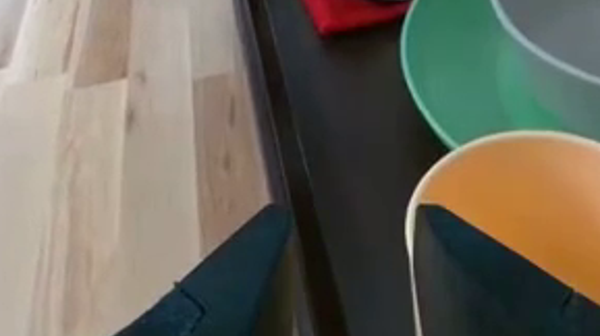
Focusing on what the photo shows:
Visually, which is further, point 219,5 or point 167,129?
point 219,5

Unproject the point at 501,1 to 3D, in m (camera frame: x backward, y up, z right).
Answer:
(-0.339, 0.086, 0.103)

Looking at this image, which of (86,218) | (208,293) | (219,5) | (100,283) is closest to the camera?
(208,293)

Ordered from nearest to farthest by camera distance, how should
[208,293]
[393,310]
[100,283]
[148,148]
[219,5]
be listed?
[208,293]
[393,310]
[100,283]
[148,148]
[219,5]

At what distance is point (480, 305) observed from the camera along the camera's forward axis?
77mm

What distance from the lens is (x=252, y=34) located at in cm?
44.3

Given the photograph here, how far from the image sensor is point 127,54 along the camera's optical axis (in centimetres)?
47.5

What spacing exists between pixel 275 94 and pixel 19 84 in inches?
7.73

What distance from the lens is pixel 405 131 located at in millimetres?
377

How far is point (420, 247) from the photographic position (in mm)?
101

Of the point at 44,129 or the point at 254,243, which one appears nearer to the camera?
the point at 254,243

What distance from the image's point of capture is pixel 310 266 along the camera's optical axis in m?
0.321

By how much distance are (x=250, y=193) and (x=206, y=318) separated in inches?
11.77

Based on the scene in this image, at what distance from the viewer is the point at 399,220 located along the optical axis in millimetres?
338

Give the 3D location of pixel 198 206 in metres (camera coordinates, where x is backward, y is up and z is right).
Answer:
(-0.369, -0.020, -0.055)

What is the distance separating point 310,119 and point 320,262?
0.332 feet

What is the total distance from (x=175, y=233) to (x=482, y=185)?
6.90 inches

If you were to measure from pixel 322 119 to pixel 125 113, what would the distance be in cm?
13.2

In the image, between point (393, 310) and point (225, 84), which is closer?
point (393, 310)

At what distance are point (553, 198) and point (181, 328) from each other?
8.36 inches

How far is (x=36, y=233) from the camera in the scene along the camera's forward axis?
376mm

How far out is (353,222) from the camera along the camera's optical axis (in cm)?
34.1

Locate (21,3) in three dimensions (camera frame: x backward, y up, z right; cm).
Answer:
(-55.0, 13.8, -23.2)
